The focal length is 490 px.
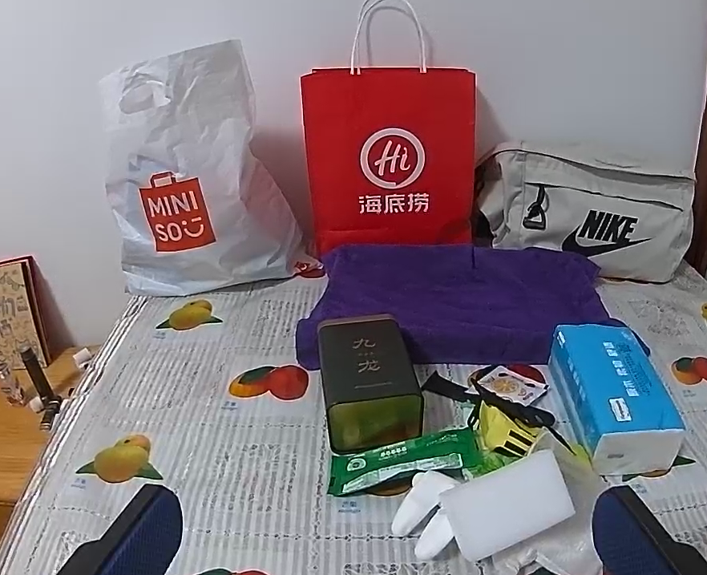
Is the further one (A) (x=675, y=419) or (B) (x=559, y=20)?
(B) (x=559, y=20)

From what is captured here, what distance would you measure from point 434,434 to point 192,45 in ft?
2.116

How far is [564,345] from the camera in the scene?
1.468 feet

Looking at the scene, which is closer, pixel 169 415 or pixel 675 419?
pixel 675 419

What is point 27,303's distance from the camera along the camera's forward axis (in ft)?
2.582

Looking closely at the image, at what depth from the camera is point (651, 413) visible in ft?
1.147

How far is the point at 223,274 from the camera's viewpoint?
63.5cm

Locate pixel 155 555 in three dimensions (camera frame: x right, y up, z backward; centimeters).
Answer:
(-4.3, -5.5, -8.8)

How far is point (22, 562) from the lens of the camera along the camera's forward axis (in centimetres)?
29.8

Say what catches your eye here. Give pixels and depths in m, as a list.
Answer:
- folded purple towel (454, 297): 0.617 m

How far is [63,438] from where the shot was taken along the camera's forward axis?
42.9 cm

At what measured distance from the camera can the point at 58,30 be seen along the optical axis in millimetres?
621

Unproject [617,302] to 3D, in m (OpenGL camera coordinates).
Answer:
(0.361, -0.013, -0.607)

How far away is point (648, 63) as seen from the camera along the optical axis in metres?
0.681

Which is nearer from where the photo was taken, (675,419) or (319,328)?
(675,419)

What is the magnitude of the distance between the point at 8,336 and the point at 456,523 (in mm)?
912

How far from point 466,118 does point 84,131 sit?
0.602 m

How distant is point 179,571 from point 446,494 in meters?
0.209
